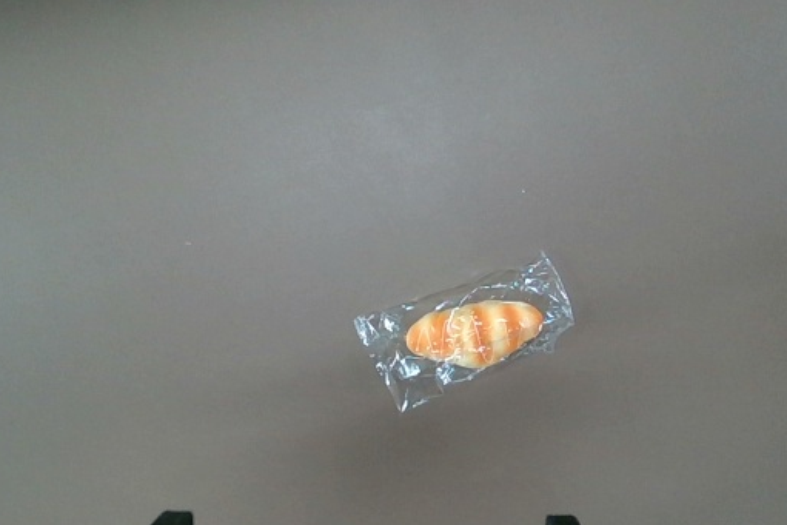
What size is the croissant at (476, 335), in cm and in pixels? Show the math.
Actual size ≈ 12.8 cm
Opposite edges: (411, 349), (540, 322)
Size in pixels = √((540 - 411)² + (349 - 322)²) = 132 px
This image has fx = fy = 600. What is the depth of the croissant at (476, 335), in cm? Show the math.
Depth = focal length × actual size / size in pixels = 600 × 12.8 / 132 = 58.2 cm
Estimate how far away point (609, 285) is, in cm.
59.0
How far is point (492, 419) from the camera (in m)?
0.606
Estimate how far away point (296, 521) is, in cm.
62.3
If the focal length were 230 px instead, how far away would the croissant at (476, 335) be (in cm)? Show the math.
Depth = focal length × actual size / size in pixels = 230 × 12.8 / 132 = 22.3 cm
